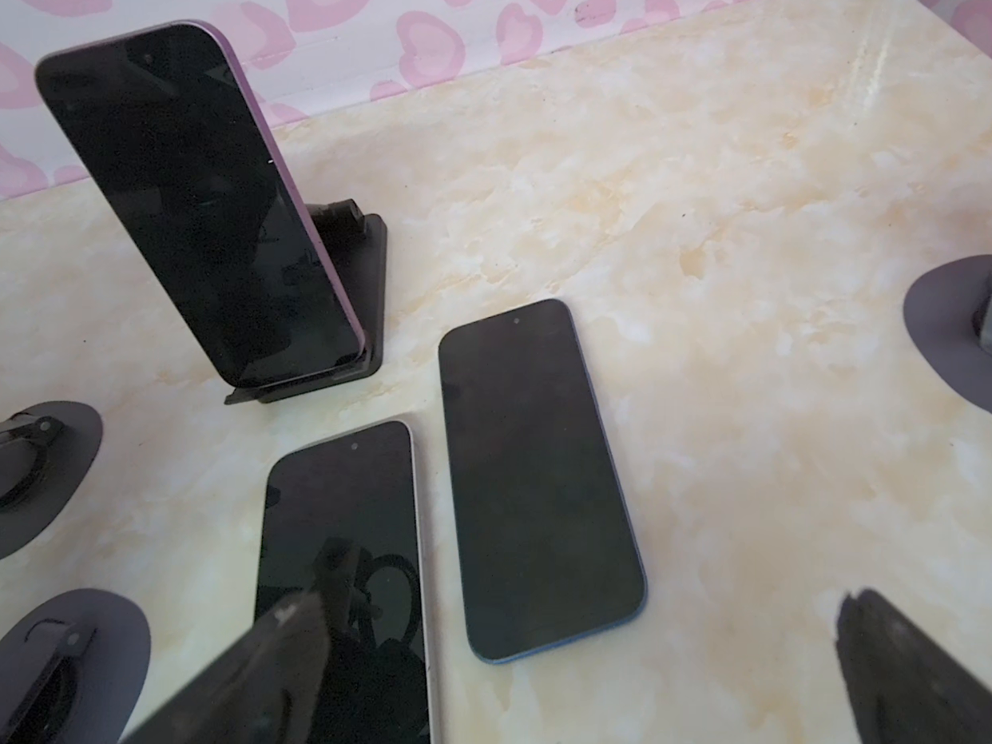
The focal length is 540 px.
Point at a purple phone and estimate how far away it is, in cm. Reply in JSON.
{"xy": [152, 101], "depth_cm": 20.5}
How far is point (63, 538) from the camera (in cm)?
25.9
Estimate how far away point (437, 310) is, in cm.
30.6
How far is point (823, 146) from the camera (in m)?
0.335
